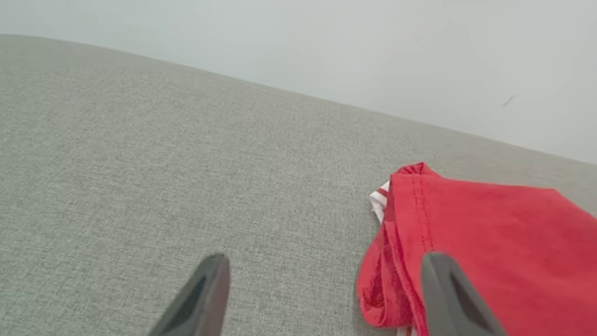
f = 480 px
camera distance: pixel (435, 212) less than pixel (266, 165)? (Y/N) Y.
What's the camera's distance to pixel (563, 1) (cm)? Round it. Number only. 57
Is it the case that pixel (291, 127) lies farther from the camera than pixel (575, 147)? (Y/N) N.
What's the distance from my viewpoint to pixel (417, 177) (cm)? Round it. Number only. 28
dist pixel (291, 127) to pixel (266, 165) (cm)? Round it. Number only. 7
